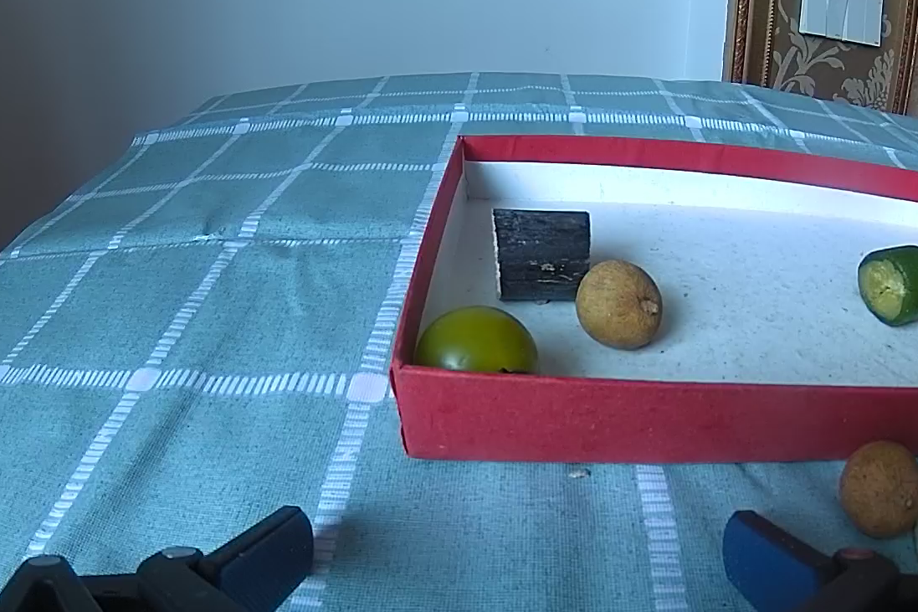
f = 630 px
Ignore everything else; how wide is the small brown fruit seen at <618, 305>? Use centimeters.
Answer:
2.9 cm
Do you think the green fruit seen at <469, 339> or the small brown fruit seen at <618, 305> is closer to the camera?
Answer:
the green fruit
